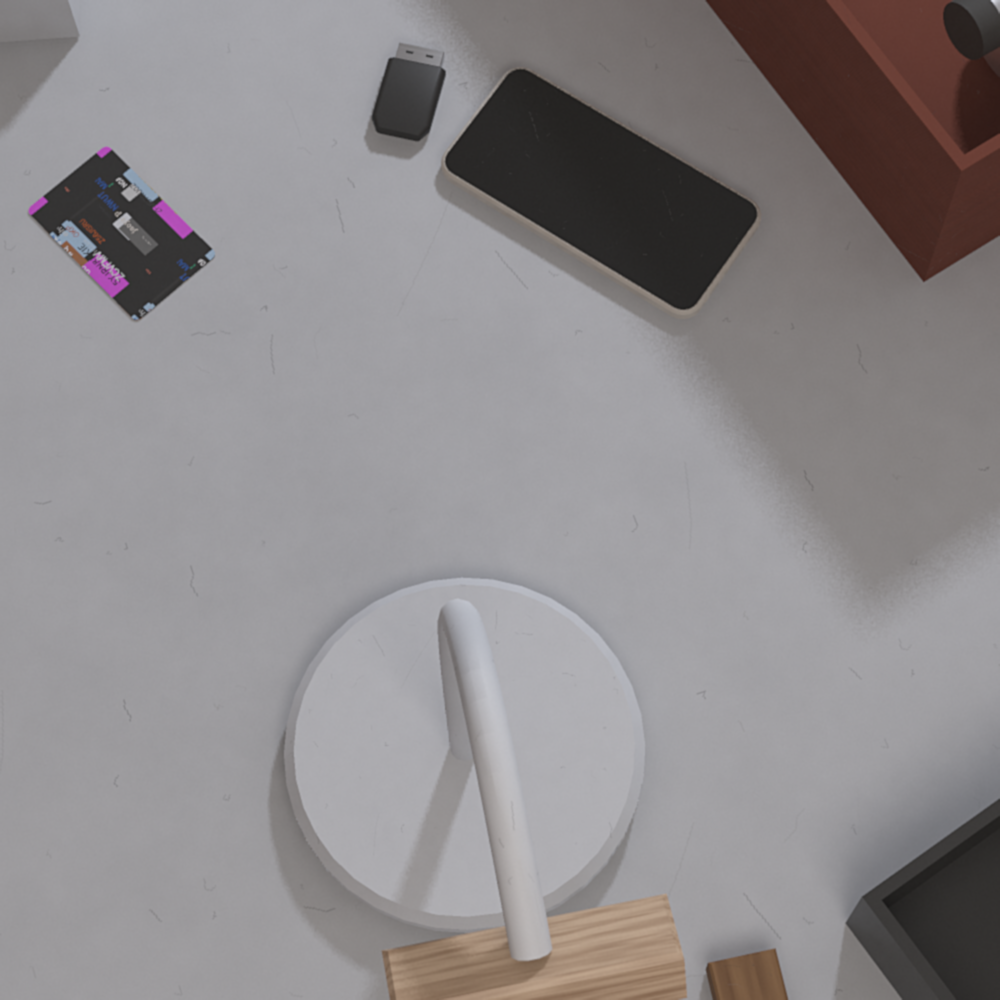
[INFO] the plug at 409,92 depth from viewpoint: 4.2 feet
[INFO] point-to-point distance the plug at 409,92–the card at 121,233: 0.5 feet
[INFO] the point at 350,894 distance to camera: 3.8 feet
